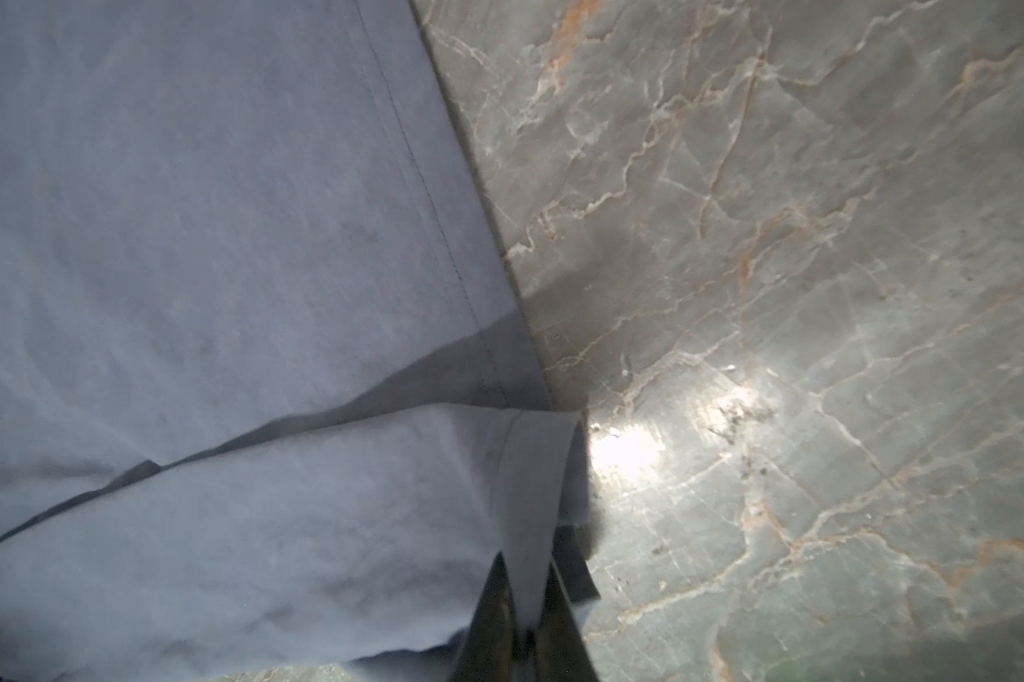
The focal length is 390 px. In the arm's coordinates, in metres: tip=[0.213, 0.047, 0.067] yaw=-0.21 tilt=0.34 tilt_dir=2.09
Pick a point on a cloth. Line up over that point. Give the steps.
Cloth: at (280, 440)
Going straight down, the gripper lands at: (561, 451)
Offset right in the image ≈ -0.110 m
Offset up in the image ≈ 0.000 m
Image right, in the arm's axes = (cos(yaw), sin(yaw)) = (cos(-0.21), sin(-0.21)) = (0.978, -0.208)
Image up, in the arm's axes = (-sin(yaw), cos(yaw)) = (0.208, 0.978)
Move = offset right * image right + offset up * image up = -0.110 * (0.978, -0.208) + 0.000 * (0.208, 0.978) = (-0.108, 0.023) m
Goal = tip + move = (0.213, 0.047) + (-0.108, 0.023) = (0.105, 0.070) m
Distance to move = sqrt((-0.108)^2 + 0.023^2) = 0.110 m
Lined up to begin with (within 0.02 m)? 0.110 >= 0.02, so no
